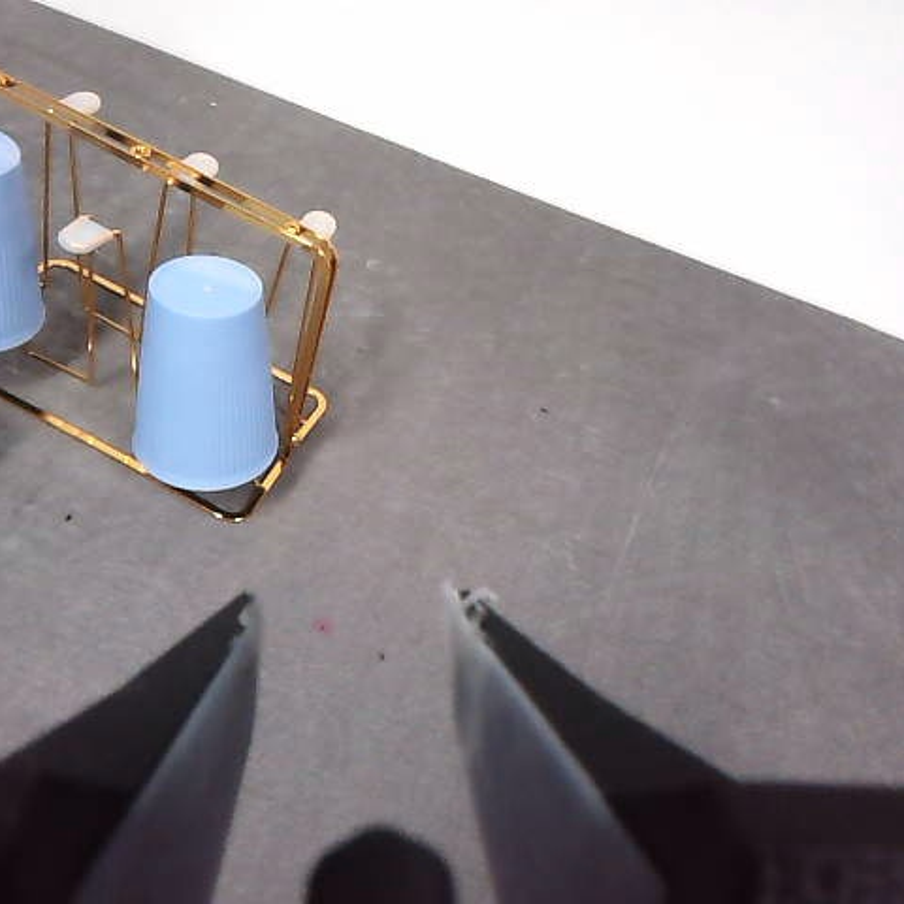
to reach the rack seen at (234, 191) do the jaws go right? No.
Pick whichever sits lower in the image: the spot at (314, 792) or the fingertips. The spot at (314, 792).
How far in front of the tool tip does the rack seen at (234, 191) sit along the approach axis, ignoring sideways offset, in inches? 12.8
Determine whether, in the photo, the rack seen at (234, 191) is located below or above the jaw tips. Above.
